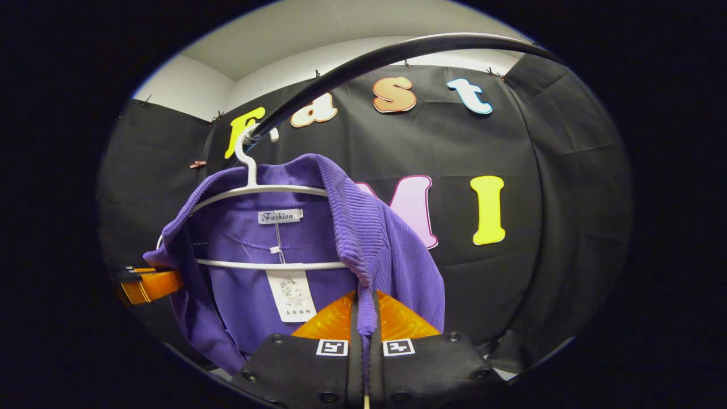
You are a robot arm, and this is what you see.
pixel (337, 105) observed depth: 70.4 cm
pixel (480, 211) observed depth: 58.0 cm
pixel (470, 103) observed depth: 59.9 cm
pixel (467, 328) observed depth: 57.2 cm
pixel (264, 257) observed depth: 17.3 cm
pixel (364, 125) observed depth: 67.5 cm
